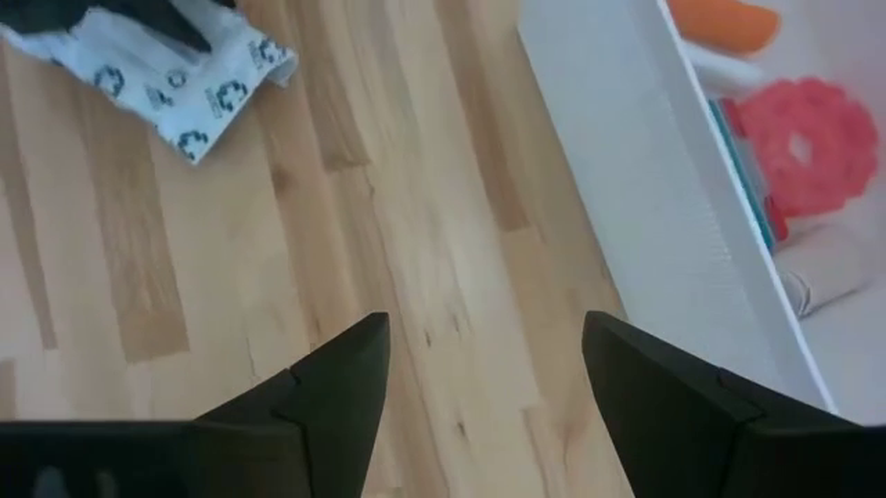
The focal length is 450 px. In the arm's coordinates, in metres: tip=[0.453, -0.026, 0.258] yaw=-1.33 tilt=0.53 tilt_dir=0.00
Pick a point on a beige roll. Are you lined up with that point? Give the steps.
Beige roll: at (831, 263)
Spot straight below the gripper: (412, 322)
Offset right in the image ≈ 0.352 m
Offset up in the image ≈ 0.049 m
Image right, in the arm's axes = (cos(yaw), sin(yaw)) = (cos(-1.33), sin(-1.33)) = (0.238, -0.971)
Image up, in the arm's axes = (-sin(yaw), cos(yaw)) = (0.971, 0.238)
Move = offset right × image right + offset up × image up = 0.352 × (0.238, -0.971) + 0.049 × (0.971, 0.238) = (0.131, -0.330) m
Target = tip + move = (0.453, -0.026) + (0.131, -0.330) = (0.584, -0.356) m
Length of the move = √(0.131² + (-0.330)²) = 0.355 m
Lined up (within 0.02 m)? 0.355 ≥ 0.02, so no
